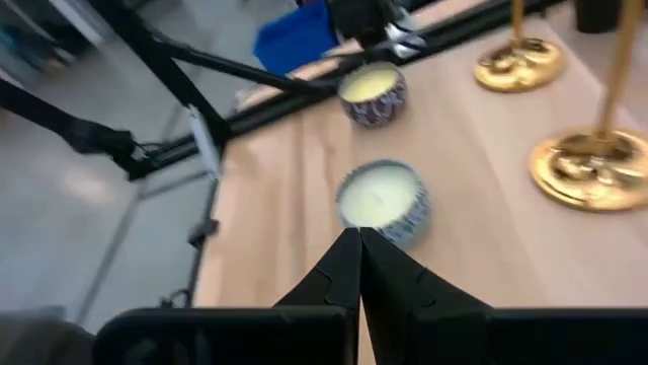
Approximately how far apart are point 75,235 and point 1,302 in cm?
58.6

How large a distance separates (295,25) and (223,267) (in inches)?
89.40

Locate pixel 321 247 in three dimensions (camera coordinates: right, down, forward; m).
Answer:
(-0.006, 0.083, 0.439)

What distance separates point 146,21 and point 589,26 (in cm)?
68.8

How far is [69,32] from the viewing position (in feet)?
15.483

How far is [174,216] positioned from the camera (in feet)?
6.828

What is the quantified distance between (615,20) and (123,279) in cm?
225.6

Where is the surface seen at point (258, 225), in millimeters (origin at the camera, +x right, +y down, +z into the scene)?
(-106, 63, 518)

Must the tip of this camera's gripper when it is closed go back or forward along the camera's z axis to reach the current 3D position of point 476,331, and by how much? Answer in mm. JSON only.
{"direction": "back", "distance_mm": 72}

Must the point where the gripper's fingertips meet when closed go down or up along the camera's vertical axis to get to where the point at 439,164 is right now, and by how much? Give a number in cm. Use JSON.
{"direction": "up", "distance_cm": 3.4}

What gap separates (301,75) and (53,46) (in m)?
5.852

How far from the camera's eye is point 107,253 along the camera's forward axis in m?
2.105

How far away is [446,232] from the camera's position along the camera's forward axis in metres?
0.217

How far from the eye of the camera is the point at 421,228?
21.6 centimetres

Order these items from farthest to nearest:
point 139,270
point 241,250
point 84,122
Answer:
point 139,270
point 84,122
point 241,250

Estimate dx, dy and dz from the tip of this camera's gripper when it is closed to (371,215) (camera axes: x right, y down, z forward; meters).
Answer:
(0.019, 0.001, 0.105)

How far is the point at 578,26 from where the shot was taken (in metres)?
0.483

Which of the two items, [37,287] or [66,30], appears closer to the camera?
[37,287]

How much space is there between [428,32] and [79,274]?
247.7cm

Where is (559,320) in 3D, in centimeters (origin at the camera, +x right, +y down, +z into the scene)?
(2.5, 1.4, 3.4)

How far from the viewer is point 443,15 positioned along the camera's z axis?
0.661 metres

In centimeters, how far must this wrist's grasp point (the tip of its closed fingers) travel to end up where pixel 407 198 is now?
10.8

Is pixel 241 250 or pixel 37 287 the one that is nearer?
pixel 241 250

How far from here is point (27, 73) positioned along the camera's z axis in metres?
4.568

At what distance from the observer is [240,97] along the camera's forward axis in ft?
2.628

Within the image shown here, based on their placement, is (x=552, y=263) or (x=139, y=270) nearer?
(x=552, y=263)

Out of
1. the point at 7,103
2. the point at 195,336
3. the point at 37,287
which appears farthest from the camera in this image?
the point at 37,287
